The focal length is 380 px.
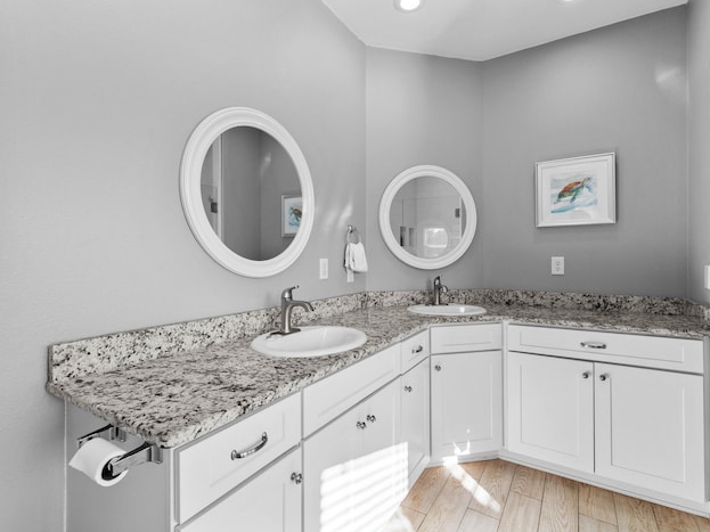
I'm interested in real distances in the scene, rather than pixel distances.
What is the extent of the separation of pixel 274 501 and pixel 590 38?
3.04 m

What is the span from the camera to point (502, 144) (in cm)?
272

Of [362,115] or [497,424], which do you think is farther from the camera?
[362,115]

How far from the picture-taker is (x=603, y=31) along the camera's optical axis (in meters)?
2.36

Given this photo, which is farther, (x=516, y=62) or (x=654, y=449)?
(x=516, y=62)

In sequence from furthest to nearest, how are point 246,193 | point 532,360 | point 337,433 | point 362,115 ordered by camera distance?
1. point 362,115
2. point 532,360
3. point 246,193
4. point 337,433

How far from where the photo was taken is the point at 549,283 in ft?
8.27

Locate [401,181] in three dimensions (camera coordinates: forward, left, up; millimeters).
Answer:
(2592, -322, 579)

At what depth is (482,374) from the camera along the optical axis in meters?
2.09

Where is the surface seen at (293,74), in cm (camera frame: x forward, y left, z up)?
(192, 31, 97)

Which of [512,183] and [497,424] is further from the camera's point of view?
[512,183]

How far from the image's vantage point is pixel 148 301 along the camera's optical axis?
4.14 ft

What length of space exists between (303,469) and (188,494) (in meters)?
0.41

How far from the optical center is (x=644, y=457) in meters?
1.76

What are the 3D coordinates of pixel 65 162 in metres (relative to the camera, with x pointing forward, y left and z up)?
(1.06, 0.81, 0.29)

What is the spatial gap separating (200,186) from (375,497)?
4.59ft

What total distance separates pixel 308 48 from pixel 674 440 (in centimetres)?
261

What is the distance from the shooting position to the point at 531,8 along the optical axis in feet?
7.26

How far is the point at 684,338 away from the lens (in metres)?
1.68

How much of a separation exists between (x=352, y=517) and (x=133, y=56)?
1.76 metres

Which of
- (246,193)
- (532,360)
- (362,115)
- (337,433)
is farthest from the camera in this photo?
(362,115)

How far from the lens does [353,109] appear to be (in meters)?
2.43

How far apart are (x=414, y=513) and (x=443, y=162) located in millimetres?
2143
